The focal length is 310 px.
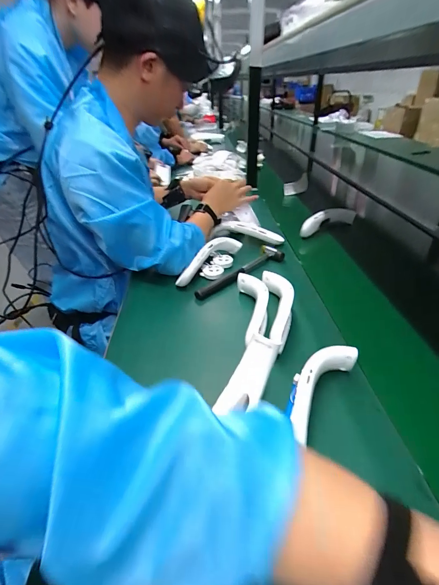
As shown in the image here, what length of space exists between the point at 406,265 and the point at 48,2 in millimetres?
1693

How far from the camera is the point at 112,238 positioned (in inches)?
24.36

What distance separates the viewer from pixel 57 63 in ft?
2.702

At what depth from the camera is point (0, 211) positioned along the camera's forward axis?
1041mm

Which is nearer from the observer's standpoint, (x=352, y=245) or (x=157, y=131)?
(x=157, y=131)

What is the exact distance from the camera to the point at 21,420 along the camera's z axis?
0.531 feet

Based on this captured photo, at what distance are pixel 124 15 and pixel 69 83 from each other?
372 millimetres

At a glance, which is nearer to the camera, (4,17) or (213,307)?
(213,307)

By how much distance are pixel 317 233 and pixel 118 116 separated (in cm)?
60.3

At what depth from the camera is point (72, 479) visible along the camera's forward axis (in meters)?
0.163

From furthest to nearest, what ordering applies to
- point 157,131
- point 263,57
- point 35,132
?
point 157,131 → point 263,57 → point 35,132

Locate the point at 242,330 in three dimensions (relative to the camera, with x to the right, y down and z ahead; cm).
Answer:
(4.6, 7.6, 62.1)

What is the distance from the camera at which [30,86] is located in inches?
30.76

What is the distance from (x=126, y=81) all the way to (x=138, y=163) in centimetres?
18.1

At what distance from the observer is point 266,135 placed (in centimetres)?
251.4

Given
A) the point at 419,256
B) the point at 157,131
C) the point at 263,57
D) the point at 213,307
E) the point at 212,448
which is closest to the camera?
the point at 212,448

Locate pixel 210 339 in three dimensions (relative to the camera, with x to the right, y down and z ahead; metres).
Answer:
(-0.019, 0.097, 0.643)

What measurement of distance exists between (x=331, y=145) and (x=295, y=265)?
6.452 ft

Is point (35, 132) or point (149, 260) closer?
point (149, 260)

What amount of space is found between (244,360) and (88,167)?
0.431 metres

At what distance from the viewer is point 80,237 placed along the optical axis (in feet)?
2.154

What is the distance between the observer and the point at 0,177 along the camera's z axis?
3.153 feet

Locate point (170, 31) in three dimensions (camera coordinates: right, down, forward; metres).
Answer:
(-0.079, -0.424, 0.509)
